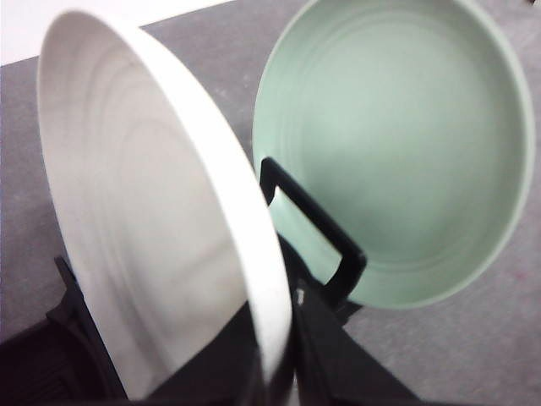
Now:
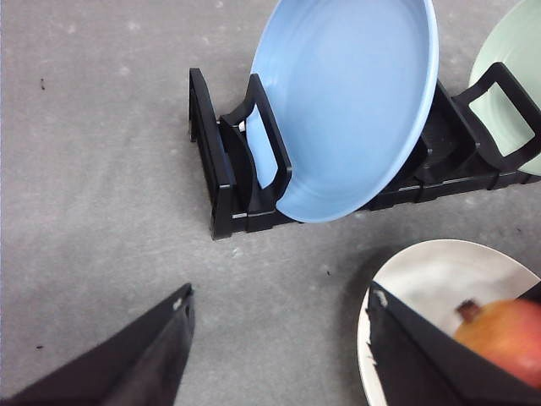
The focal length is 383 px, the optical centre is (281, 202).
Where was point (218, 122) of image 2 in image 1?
out of view
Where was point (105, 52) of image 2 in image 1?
out of view
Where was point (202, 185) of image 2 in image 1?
out of view
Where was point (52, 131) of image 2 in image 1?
out of view
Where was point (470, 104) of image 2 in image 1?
hidden
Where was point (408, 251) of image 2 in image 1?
out of view
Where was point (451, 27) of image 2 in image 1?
[247, 96]
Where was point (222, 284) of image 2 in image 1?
out of view
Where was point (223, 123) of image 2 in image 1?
out of view
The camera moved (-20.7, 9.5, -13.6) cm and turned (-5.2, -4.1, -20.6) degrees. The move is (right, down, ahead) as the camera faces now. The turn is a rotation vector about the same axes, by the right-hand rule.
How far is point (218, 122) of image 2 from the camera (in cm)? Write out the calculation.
In image 1: out of view, so can't triangulate
Depth ≈ 37.2 cm
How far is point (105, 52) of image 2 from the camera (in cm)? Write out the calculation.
In image 1: out of view, so can't triangulate
Depth ≈ 41.5 cm
